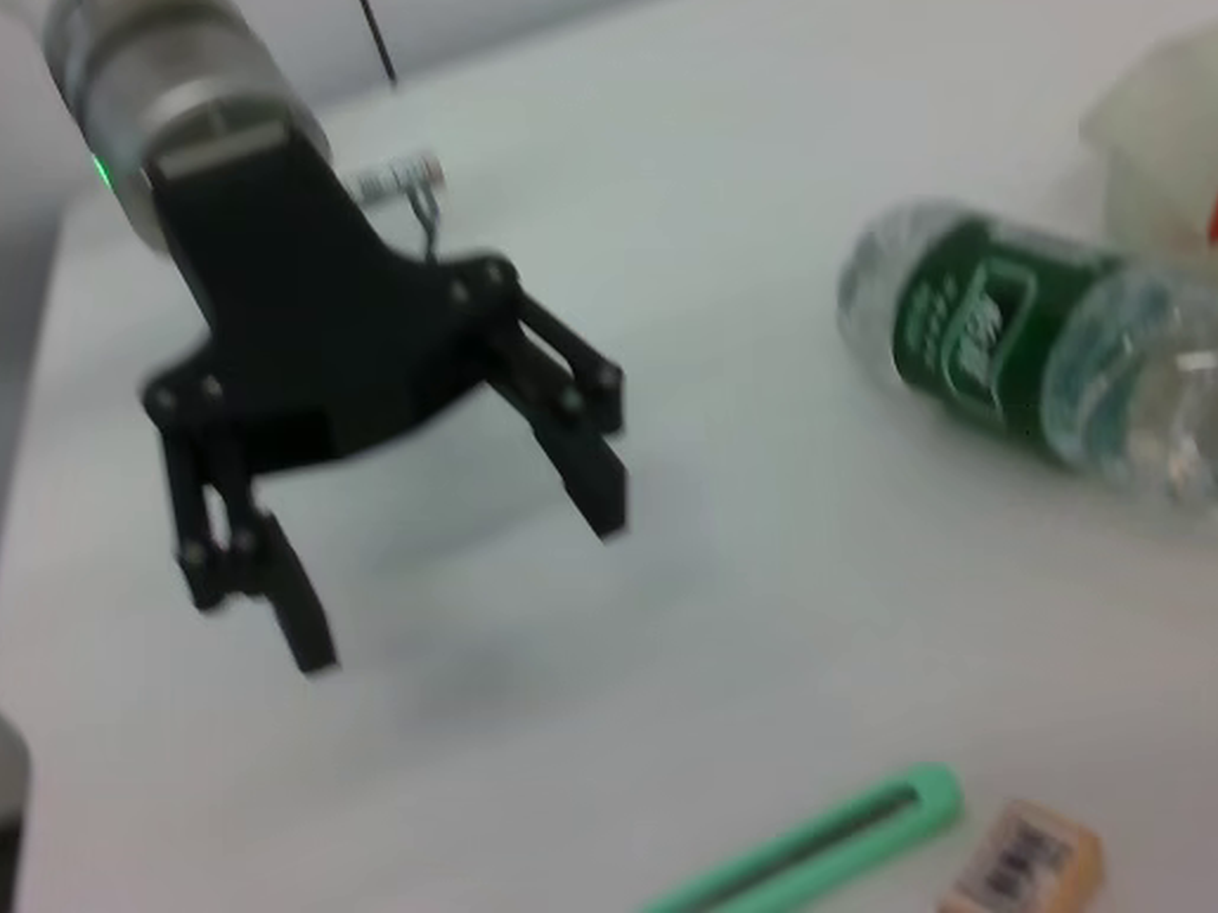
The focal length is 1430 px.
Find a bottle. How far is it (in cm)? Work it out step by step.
Position in the image: (1155, 379)
Endpoints: (1054, 460), (1115, 256)
Apparent size = √((1115 − 1054)² + (460 − 256)²) = 213 px
Real size ≈ 5.8 cm
Distance from the camera = focal length × real size ÷ apparent size = 1430 × 5.8 ÷ 213 = 38.9 cm
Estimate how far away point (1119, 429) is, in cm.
37.7
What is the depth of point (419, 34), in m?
0.829
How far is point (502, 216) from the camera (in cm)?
64.0
